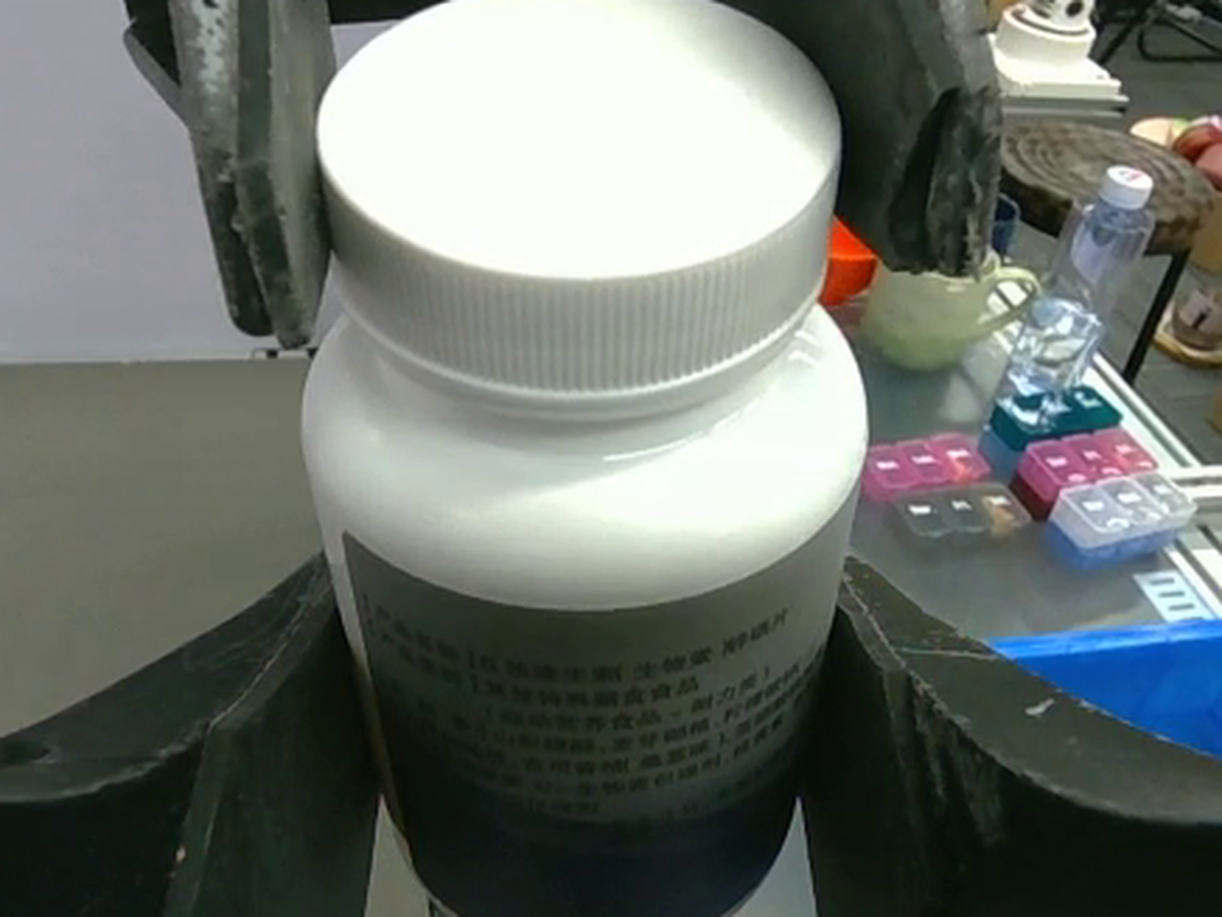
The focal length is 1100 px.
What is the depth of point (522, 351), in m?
0.072
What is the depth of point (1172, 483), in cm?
71.7
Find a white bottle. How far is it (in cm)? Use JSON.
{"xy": [584, 419], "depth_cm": 7.5}
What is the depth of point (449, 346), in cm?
7.4
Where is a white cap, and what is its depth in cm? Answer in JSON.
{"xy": [584, 169], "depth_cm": 7.5}
